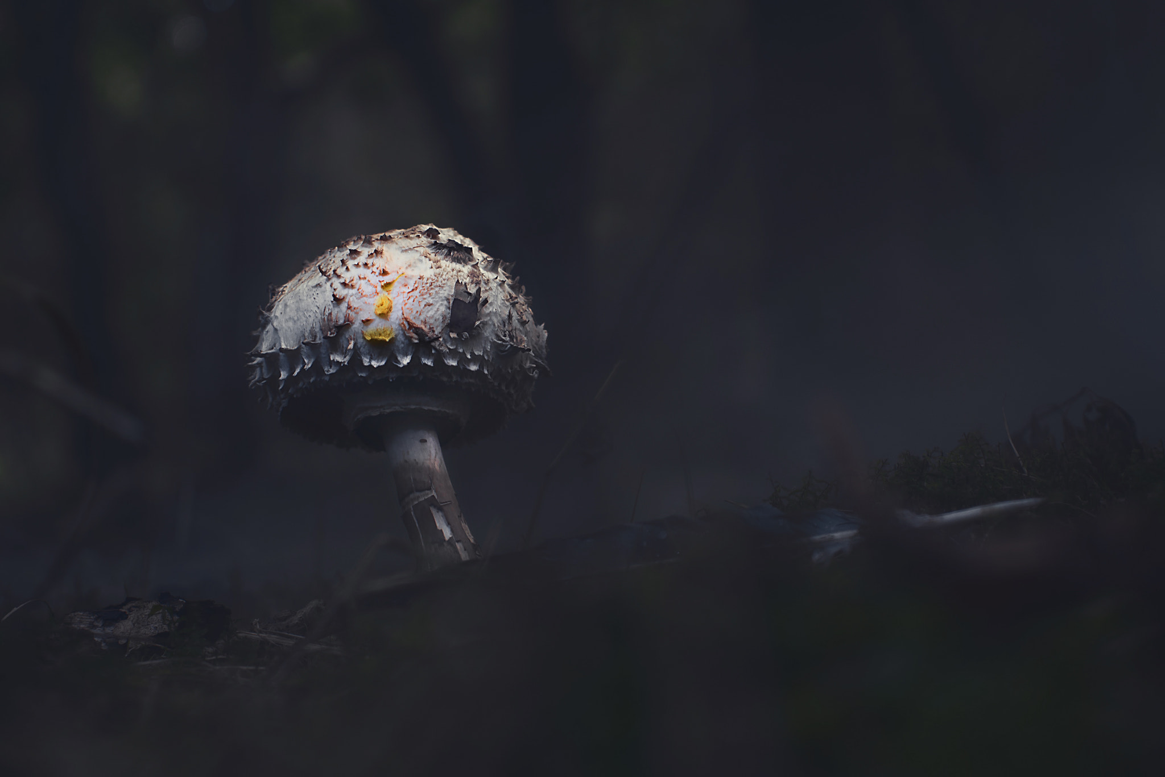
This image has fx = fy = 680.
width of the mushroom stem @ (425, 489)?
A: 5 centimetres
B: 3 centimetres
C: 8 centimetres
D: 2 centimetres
D
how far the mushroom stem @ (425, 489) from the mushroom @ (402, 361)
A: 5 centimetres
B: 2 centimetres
A
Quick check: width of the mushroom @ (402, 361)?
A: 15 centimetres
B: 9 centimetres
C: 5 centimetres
B
